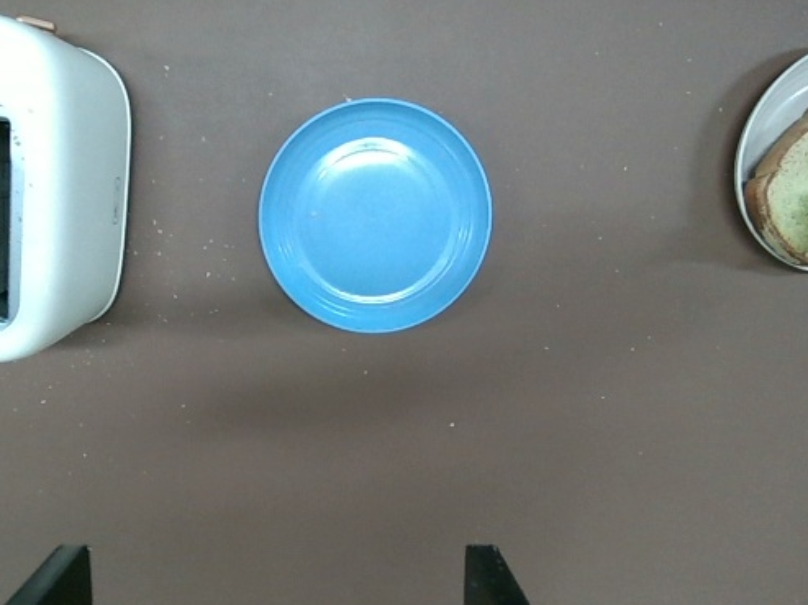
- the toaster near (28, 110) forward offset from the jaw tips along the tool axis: 23.5 centimetres
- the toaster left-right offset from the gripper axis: left: 16.8 centimetres
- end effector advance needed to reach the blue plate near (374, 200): 40.5 centimetres
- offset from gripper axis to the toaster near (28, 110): left: 16.8 centimetres, up: 16.9 centimetres
